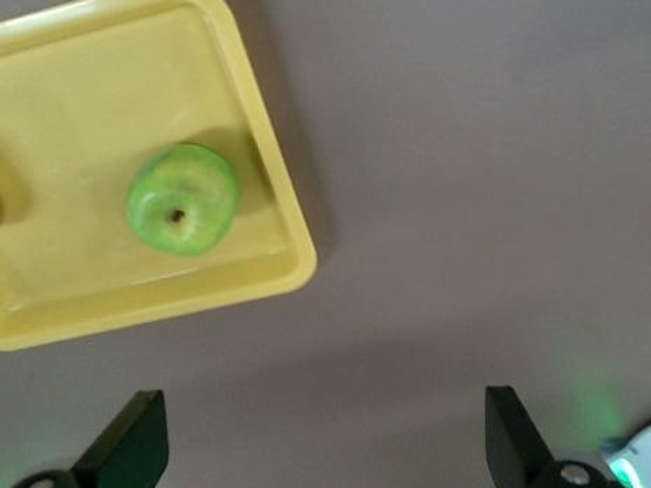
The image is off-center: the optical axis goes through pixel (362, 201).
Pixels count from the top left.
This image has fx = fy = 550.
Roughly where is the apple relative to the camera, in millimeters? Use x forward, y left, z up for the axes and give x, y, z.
(372, 123, 0)
